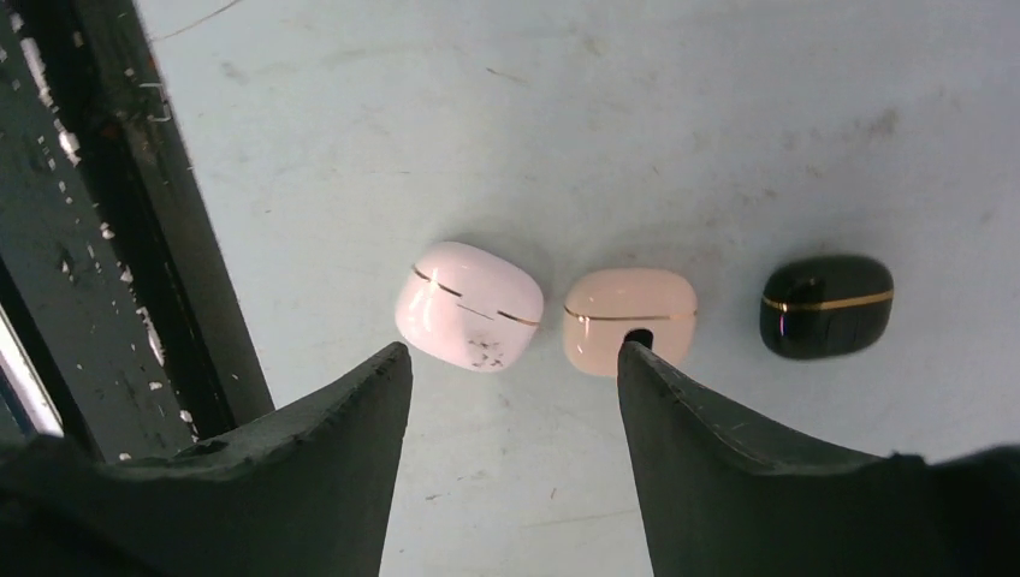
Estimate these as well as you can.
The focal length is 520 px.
Edge to edge, the small black case near (826, 297) spans 5.1cm.
Width-wise, the white charging case near (469, 305) comes in at 5.2cm.
From the lens, the white charging case near (469, 305) is about 19.2cm away.
